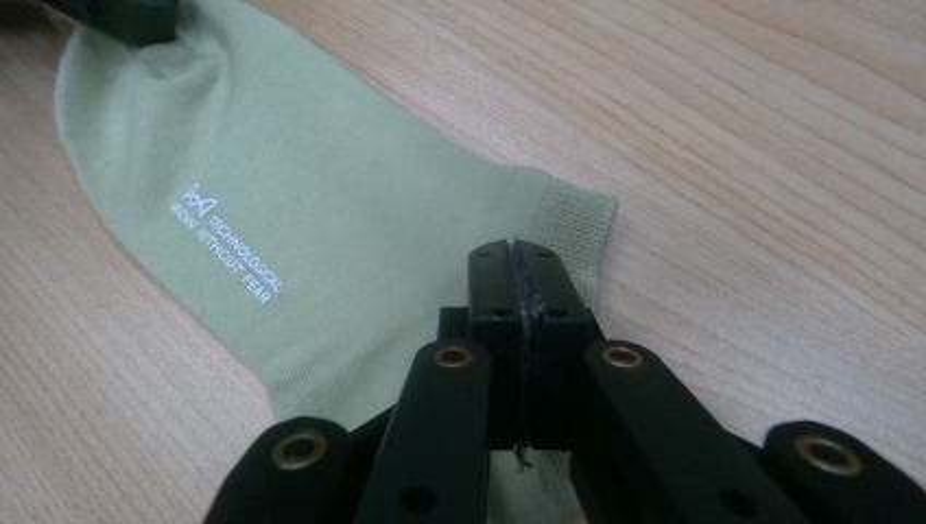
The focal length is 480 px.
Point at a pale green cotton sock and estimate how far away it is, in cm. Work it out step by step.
Location: (298, 206)
Opposite edges: (235, 353), (374, 93)
Size in the image = √((374 − 235)² + (353 − 93)²) = 295 px
Actual size ≈ 8.3 cm
Distance = focal length × actual size / size in the image = 480 × 8.3 / 295 = 13.5 cm
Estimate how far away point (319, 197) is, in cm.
12.9
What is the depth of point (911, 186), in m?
0.120
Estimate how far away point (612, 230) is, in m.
0.120
